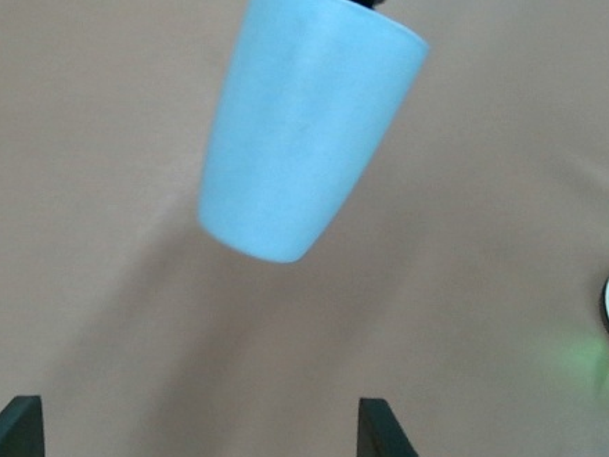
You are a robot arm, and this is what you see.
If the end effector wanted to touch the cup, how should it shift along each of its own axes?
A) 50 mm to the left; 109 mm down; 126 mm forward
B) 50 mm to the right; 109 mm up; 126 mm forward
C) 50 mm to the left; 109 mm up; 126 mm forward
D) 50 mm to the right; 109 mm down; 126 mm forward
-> B
